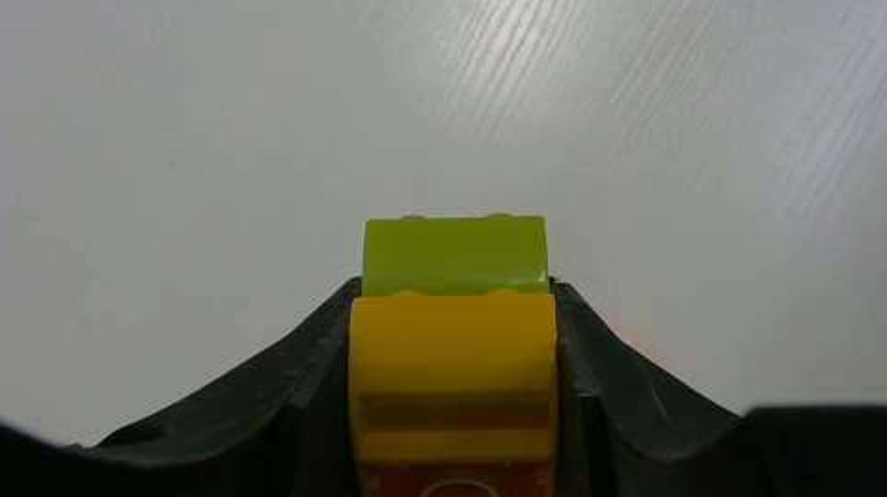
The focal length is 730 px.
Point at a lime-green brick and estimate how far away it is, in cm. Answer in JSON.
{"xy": [440, 257], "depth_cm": 12.3}
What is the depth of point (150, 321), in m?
0.287
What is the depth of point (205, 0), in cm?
27.7
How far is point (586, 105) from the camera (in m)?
0.280
